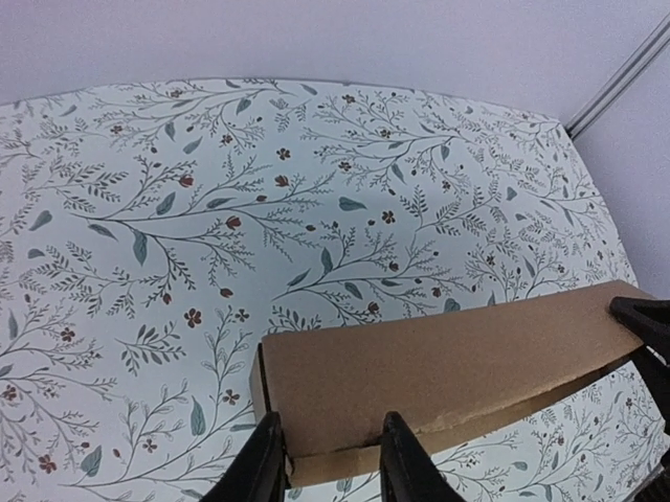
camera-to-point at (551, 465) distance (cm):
31.5
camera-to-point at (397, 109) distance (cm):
49.2
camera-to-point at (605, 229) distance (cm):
51.9
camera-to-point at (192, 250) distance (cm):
33.1
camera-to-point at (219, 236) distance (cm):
34.4
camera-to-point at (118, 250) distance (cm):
31.1
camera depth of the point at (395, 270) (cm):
37.6
